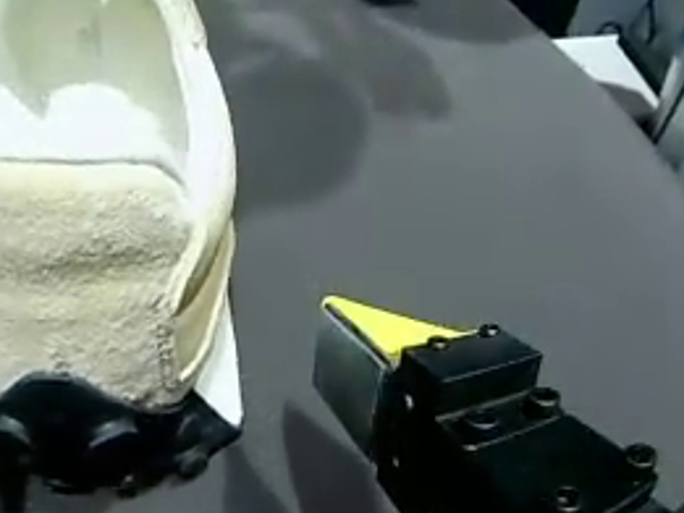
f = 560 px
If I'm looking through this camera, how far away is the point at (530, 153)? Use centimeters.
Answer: That's 29.6 centimeters.
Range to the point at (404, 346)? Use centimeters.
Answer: Roughly 9.9 centimeters from the viewpoint.
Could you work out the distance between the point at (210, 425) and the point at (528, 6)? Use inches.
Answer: About 83.7 inches, straight-line.
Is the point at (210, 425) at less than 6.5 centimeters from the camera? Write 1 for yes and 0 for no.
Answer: 0
